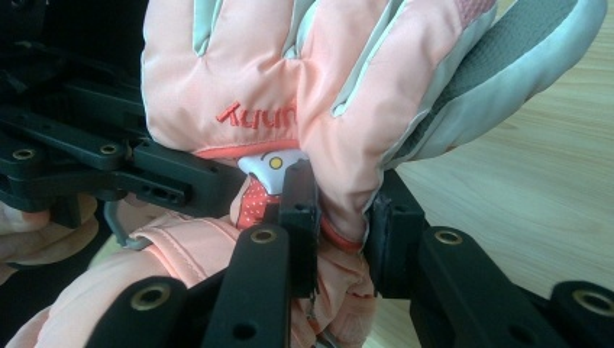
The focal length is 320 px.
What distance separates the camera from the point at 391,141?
0.259 feet

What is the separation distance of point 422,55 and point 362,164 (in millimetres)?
29

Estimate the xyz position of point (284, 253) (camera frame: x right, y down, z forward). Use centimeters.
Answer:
(-0.4, 1.6, 6.4)

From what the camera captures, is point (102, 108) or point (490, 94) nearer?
point (490, 94)

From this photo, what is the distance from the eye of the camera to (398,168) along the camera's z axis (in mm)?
292

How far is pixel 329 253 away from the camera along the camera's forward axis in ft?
0.305

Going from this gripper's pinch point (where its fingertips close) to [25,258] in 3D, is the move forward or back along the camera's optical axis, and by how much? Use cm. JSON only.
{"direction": "forward", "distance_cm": 4.9}

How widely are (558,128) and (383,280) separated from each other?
245 mm

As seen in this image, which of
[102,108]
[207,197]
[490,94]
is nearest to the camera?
[490,94]

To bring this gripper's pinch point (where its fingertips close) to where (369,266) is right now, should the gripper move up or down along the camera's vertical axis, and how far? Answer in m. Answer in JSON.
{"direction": "down", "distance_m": 0.017}

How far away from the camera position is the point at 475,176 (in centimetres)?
25.3

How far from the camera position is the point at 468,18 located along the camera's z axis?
70 mm

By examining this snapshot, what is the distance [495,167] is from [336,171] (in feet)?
0.707

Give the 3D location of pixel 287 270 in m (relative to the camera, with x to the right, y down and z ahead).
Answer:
(-0.003, 0.018, 0.060)

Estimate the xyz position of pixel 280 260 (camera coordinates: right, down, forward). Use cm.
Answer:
(-0.5, 1.7, 6.2)

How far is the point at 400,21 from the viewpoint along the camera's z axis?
2.91 inches

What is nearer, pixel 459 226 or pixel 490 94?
pixel 490 94

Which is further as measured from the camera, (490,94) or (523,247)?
(523,247)

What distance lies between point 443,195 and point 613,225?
0.334 ft

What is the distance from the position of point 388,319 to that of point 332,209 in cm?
18.0

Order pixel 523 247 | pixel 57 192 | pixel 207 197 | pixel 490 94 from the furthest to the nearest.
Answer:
pixel 523 247
pixel 57 192
pixel 207 197
pixel 490 94

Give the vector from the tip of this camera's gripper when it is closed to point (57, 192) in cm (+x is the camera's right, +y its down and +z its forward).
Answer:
(-10.6, -0.1, 0.9)

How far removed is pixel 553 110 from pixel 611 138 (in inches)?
1.64

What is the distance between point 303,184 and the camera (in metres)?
0.087

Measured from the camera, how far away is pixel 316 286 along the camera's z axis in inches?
3.27

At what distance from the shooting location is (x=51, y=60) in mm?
145

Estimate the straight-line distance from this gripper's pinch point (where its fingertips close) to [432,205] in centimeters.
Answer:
17.6
